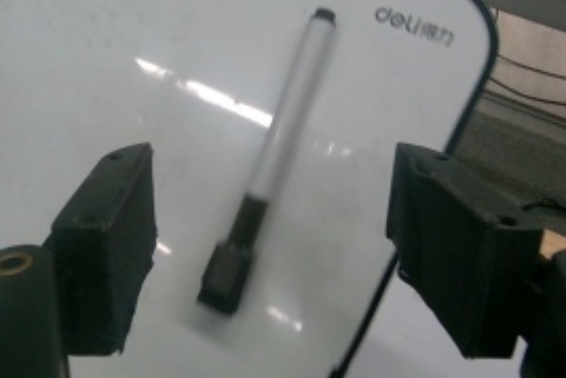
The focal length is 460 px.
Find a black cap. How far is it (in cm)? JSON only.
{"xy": [227, 275], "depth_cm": 17.1}
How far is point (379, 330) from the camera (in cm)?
30.5
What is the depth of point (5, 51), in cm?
22.0
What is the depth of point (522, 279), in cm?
6.9
